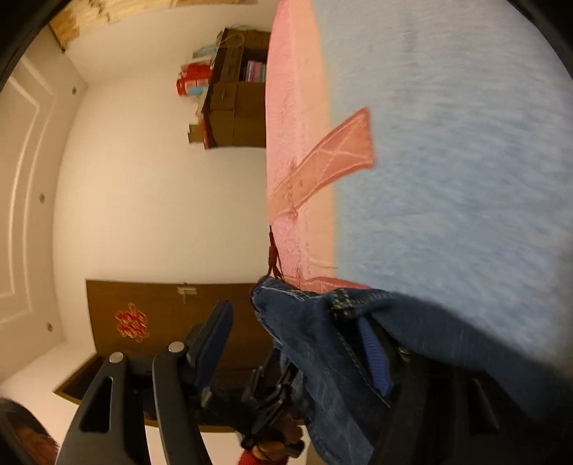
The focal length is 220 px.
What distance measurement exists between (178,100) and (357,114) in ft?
7.971

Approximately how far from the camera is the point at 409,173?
0.087m

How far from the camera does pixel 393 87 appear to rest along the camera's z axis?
0.085 meters

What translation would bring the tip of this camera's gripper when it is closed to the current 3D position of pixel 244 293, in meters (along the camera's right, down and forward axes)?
(-0.388, 0.393, 1.750)

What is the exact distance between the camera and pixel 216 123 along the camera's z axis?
4.466 feet

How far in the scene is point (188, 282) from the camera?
6.012ft

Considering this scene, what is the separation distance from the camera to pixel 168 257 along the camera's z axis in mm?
1773

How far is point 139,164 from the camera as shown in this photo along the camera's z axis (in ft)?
5.411

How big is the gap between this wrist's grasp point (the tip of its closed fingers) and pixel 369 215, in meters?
0.071

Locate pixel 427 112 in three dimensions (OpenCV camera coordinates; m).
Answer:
(0.063, -0.060, 0.070)

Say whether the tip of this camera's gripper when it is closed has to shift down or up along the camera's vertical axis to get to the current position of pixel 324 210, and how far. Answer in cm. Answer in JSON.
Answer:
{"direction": "up", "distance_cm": 6.4}

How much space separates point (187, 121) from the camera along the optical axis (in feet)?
5.684

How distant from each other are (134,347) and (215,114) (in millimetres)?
2341

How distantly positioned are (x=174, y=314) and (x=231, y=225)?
1.010 m

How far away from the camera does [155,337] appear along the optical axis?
1.761m

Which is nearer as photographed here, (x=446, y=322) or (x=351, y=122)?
(x=446, y=322)

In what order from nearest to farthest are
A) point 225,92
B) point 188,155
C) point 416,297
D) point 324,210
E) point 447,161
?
1. point 447,161
2. point 416,297
3. point 324,210
4. point 225,92
5. point 188,155

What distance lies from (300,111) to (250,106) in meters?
1.425

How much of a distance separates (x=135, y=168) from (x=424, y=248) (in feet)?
7.552

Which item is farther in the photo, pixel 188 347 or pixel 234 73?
pixel 234 73

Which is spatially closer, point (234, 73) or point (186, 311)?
point (234, 73)

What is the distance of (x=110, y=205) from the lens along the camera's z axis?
1601 millimetres

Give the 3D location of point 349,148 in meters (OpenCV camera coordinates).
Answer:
(0.040, -0.063, 0.128)

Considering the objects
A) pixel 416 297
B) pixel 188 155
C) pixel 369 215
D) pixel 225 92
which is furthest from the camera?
pixel 188 155

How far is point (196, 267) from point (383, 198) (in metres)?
1.949

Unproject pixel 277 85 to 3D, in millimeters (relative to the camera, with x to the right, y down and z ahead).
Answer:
(-17, -247, 273)

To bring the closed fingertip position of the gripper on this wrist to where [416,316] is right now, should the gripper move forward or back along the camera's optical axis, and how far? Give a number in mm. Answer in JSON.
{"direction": "back", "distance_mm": 49}
